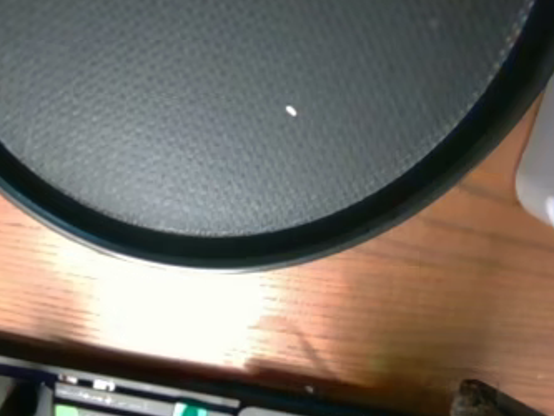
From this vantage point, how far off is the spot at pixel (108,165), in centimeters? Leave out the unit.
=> 31.6
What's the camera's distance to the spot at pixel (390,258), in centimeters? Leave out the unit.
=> 34.8
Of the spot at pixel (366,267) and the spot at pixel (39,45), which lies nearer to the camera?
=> spot at pixel (39,45)
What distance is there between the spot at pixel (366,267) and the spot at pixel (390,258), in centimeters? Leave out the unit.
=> 1.5
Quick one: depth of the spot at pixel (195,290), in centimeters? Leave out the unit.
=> 35.1
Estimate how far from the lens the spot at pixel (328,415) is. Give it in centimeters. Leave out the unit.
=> 36.2
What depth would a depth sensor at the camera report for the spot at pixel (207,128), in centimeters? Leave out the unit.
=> 31.1
